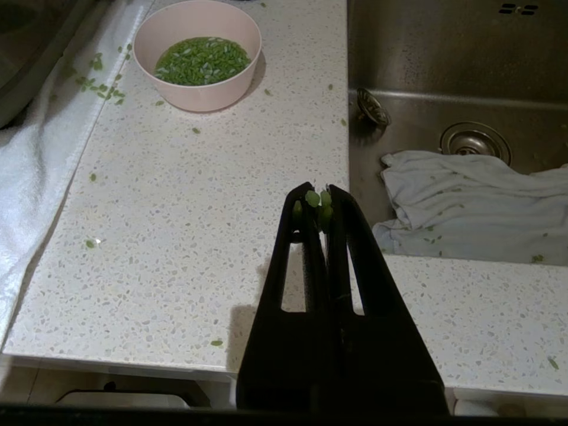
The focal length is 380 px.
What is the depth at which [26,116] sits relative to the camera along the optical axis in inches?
14.64

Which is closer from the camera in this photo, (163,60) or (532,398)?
(532,398)

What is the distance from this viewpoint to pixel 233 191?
1.144 feet

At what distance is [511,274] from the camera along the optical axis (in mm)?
308

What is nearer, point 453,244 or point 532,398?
point 532,398

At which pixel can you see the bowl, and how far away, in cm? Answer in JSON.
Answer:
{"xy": [197, 54], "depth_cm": 39.2}

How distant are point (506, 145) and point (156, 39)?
0.575 metres

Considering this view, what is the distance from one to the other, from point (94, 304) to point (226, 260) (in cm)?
11.3

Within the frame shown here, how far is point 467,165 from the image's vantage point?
60.2cm

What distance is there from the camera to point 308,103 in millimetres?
386

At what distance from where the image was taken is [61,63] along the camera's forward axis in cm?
40.6

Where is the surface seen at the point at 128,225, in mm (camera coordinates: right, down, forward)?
(-138, 11, 336)

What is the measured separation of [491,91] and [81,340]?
0.710 m

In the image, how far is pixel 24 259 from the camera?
0.319m

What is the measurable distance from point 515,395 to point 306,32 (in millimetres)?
397

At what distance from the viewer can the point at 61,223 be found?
0.336 m

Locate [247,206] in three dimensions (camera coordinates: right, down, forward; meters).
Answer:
(-0.033, -0.006, 0.342)
